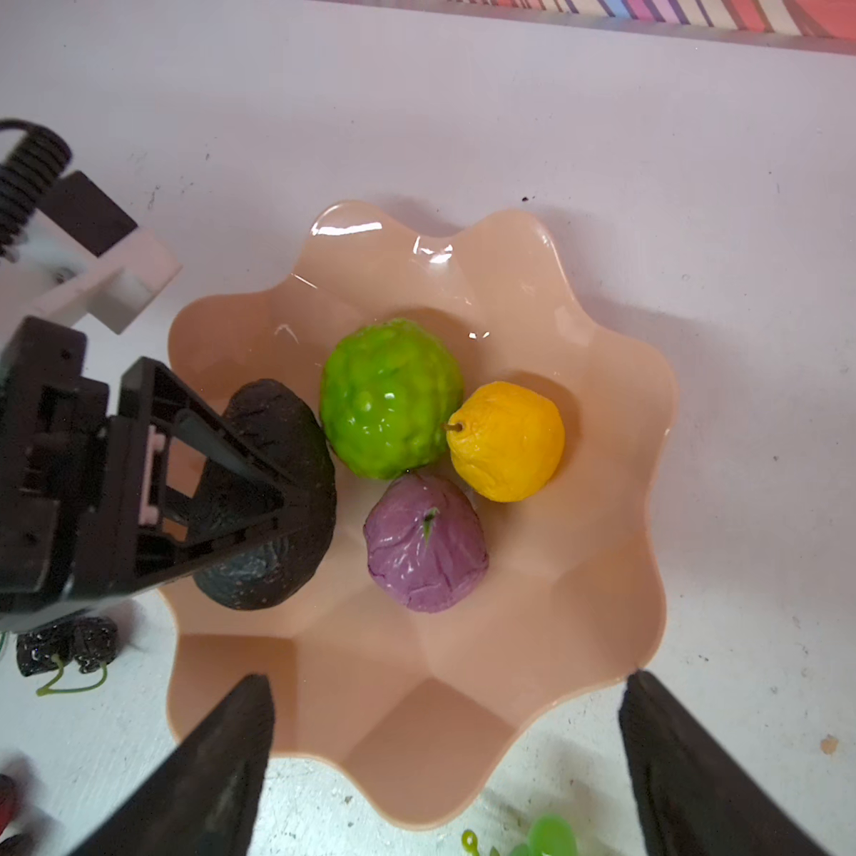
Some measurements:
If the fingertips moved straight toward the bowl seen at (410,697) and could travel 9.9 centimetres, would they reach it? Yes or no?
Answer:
No
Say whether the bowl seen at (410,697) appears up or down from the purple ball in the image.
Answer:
Down
